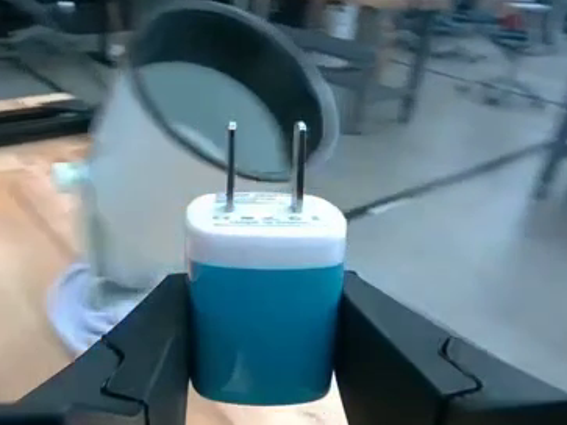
I'd like the distance from the camera to the spot at [16, 289]. Give it in centimeters. Answer in JSON. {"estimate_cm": 34}
Of the spot at [464, 171] and the spot at [525, 346], is the latter farther from the camera? Answer in JSON. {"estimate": false}
Which of the spot at [191, 8] and the spot at [380, 308] is at the front, depth-wise? Answer in JSON. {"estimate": "spot at [380, 308]"}
How much is the distance from the spot at [191, 8] to the spot at [380, 308]? Give it in centimeters. Answer in JSON. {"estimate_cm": 21}
